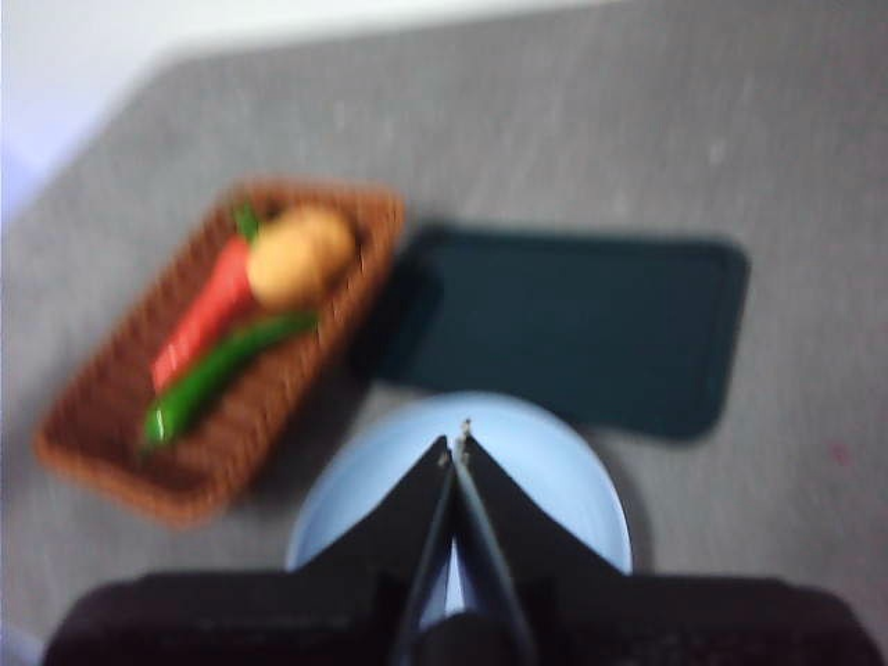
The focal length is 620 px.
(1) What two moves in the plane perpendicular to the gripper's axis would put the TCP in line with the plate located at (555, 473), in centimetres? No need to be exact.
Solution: 6 centimetres right, 15 centimetres down
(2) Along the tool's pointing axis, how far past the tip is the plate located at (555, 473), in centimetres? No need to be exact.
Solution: 21 centimetres
